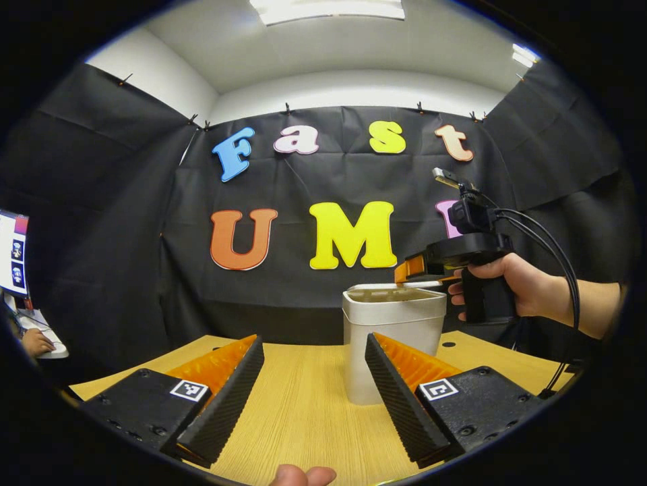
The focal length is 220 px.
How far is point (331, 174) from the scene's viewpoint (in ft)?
2.807

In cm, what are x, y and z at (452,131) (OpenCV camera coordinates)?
(69.8, -68.5, 86.0)

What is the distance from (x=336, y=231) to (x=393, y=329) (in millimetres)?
529

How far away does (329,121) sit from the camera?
92.9cm

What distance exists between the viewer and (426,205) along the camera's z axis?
807 millimetres

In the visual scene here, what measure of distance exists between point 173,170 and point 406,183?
1.129 metres

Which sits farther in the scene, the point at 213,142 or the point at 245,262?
the point at 213,142

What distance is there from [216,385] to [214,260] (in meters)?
0.810

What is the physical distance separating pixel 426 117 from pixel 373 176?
0.606 meters

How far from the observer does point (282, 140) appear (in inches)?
36.05

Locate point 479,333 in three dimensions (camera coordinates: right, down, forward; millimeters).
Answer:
(681, 437, 675)

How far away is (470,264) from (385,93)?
150.4 centimetres

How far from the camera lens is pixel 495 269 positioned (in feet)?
0.677

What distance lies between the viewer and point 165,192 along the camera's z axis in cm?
81.2

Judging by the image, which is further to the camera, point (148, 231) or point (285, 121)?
point (285, 121)

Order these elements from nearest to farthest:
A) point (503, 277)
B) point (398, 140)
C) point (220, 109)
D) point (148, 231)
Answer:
1. point (503, 277)
2. point (148, 231)
3. point (398, 140)
4. point (220, 109)

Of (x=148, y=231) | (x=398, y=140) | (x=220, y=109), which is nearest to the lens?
(x=148, y=231)

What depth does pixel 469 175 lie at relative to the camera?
2.639 feet

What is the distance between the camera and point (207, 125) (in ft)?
3.303

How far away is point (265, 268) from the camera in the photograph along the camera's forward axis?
77.5cm

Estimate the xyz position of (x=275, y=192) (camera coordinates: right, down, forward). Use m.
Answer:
(-0.195, -0.239, 0.852)

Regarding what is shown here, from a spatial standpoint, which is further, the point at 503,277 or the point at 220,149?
the point at 220,149

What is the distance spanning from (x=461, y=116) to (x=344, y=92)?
2.695 feet
